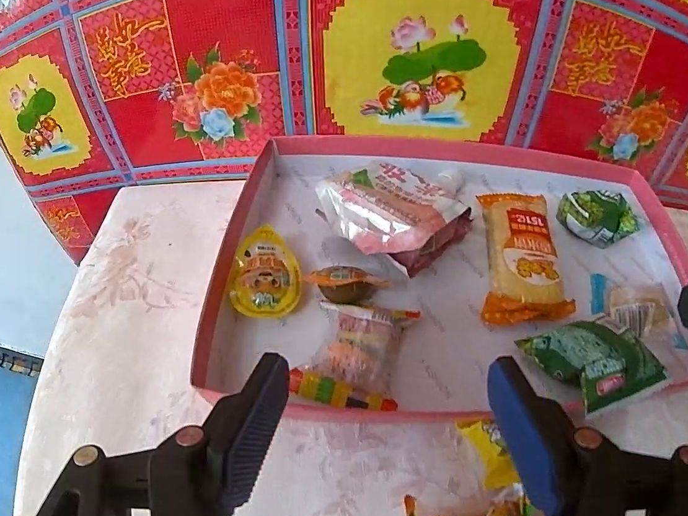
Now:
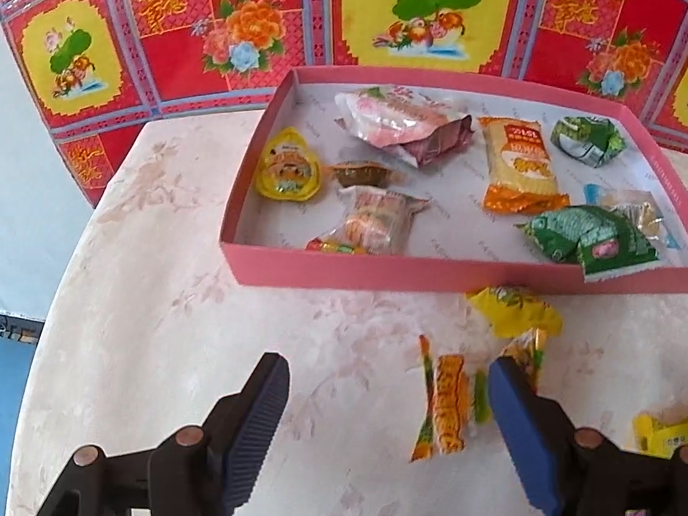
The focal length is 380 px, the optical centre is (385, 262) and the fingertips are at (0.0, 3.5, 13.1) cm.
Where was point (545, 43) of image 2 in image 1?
[555, 107]
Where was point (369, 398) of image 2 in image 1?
out of view
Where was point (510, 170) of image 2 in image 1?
[512, 276]
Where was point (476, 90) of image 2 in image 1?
[477, 161]
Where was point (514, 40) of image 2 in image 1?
[521, 104]
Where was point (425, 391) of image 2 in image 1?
out of view
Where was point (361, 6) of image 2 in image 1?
[347, 68]
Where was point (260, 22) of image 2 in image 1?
[232, 87]
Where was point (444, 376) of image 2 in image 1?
out of view
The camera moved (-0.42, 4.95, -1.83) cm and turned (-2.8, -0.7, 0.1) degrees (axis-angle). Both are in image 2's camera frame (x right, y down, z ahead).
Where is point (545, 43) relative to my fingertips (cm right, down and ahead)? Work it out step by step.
Match in image 1: (555, 107)
Lens distortion: too large to triangulate
Estimated depth ≈ 22.8 cm
Right of the camera ≈ 11.8 cm
Down from the camera ≈ -16.1 cm
From the fingertips = (right, down, depth) - fingertips = (11.8, -16.1, 22.8) - (0.0, 3.5, 13.1) = (11.8, -19.6, 9.7) cm
Would closing now pinch that exact spot? no
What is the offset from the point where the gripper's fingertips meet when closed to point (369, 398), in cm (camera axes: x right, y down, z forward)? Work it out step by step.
Match in image 1: out of view, so can't triangulate
Estimated depth ≈ 14.9 cm
Right of the camera ≈ -0.7 cm
Down from the camera ≈ 5.6 cm
From the fingertips = (right, down, depth) - fingertips = (-0.7, 5.6, 14.9) - (0.0, 3.5, 13.1) = (-0.7, 2.1, 1.8) cm
Would closing now pinch that exact spot? no
